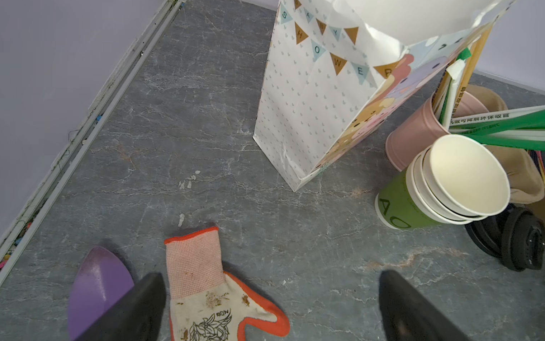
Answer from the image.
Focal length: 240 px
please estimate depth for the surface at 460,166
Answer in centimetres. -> around 29.4 centimeters
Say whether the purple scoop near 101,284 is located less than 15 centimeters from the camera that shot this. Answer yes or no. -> no
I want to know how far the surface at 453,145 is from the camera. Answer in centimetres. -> around 28.4 centimeters
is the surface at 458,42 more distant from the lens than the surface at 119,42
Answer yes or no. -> no
